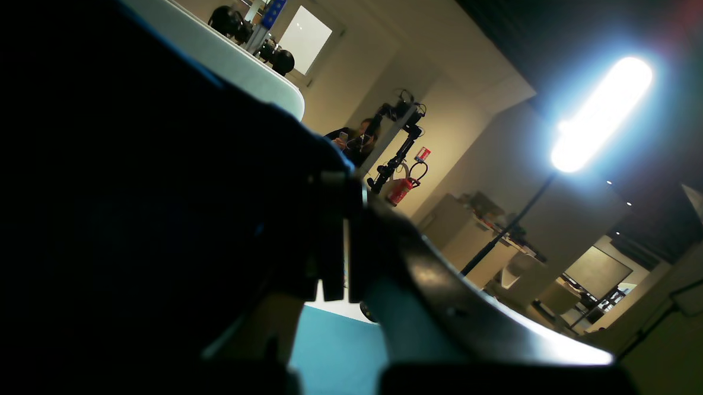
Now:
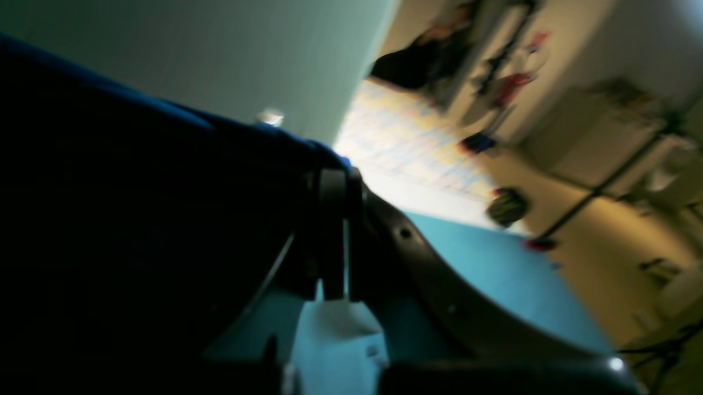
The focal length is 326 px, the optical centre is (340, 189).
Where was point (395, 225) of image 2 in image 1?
on the gripper
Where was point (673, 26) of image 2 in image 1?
[512, 160]
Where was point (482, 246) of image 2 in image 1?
[356, 338]
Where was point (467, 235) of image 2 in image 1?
[344, 327]
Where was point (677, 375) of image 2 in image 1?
out of view
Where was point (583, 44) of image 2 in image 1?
[454, 163]
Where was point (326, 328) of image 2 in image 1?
out of view
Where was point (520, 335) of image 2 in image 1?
on the gripper
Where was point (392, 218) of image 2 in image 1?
on the gripper
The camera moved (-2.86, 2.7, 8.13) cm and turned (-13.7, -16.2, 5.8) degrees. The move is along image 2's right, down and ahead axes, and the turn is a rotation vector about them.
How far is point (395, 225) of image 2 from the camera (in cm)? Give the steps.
In image 1: it moves with the camera, so can't triangulate
Depth ≈ 8.2 cm
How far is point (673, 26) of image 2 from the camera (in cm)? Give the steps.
In image 1: (512, 160)
Lens distortion: too large to triangulate
Depth ≈ 232.5 cm
